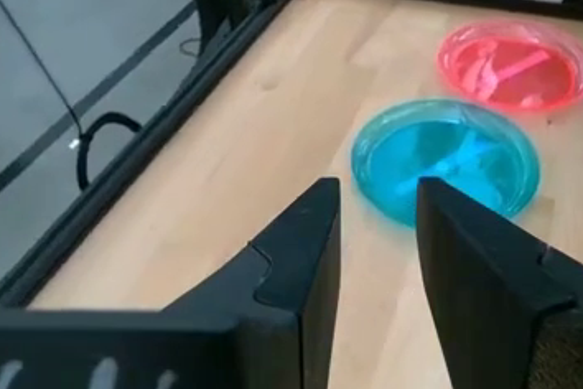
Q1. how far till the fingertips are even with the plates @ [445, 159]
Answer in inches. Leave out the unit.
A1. 13.3

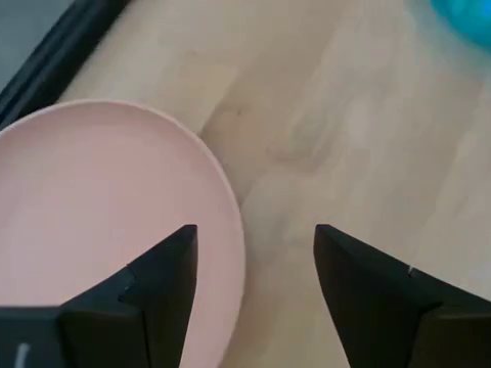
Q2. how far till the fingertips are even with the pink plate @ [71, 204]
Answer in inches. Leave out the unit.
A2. 3.8

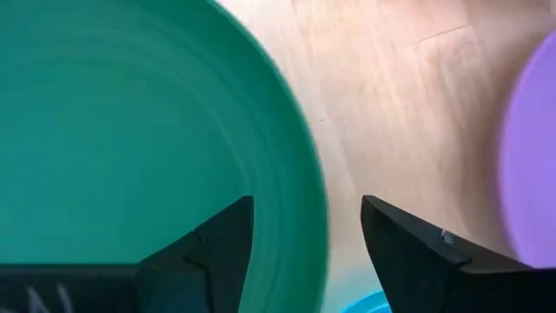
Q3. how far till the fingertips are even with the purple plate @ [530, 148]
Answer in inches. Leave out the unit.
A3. 1.9

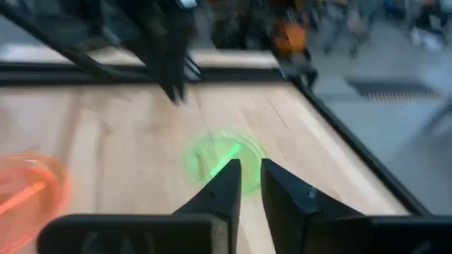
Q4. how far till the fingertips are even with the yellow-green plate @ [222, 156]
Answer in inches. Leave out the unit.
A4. 10.7

